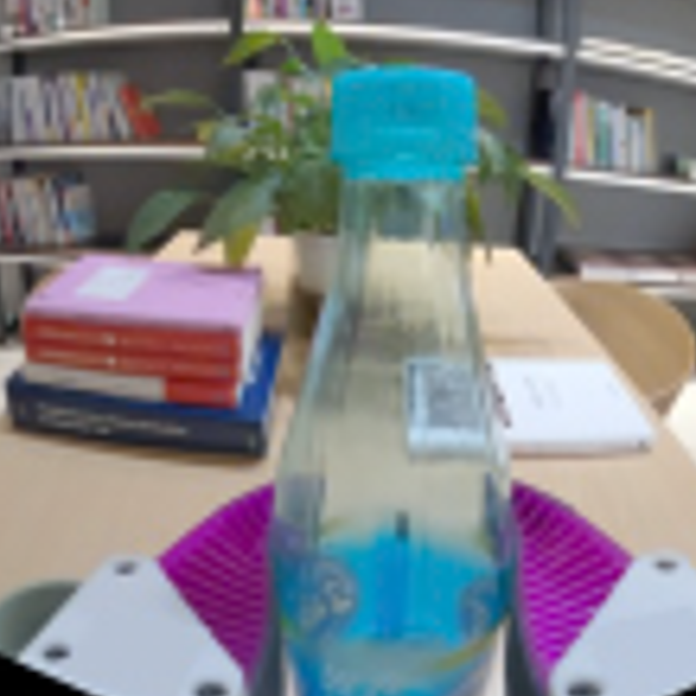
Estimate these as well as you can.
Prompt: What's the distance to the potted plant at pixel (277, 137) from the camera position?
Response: 56.2 cm from the camera.

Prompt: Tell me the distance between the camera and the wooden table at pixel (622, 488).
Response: Roughly 43.5 cm.

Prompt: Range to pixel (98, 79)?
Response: That's 170.6 cm.

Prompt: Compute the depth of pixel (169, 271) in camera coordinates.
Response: Maybe 53.0 cm.

